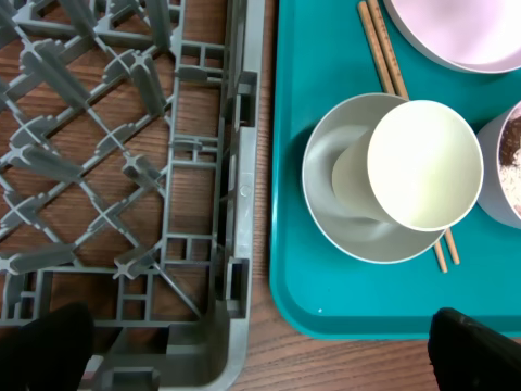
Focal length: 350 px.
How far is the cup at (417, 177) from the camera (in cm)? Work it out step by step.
True size ≈ 7.3 cm
Opposite edges: (373, 129), (457, 222)
Apparent size = √((457 − 373)² + (222 − 129)²) = 125 px
Depth = focal length × true size / apparent size = 350 × 7.3 / 125 = 20.4 cm
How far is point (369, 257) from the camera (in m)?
0.251
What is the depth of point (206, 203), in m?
0.265
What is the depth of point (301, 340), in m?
0.277
